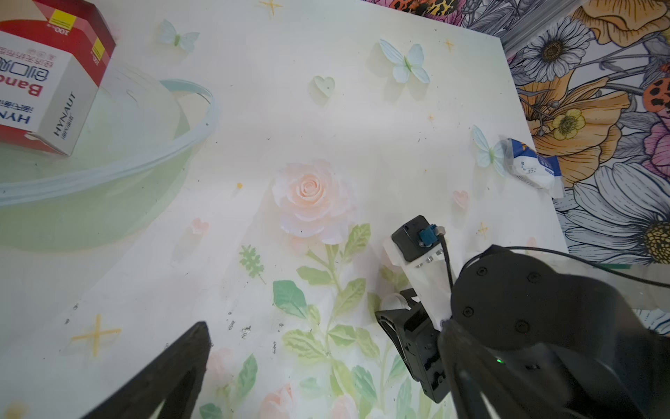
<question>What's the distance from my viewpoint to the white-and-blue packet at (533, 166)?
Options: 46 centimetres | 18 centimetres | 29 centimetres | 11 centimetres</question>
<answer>46 centimetres</answer>
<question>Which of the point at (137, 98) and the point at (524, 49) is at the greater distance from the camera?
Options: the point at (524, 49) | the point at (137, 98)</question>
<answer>the point at (524, 49)</answer>
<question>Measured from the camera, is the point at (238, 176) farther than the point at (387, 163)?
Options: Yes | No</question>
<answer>No</answer>
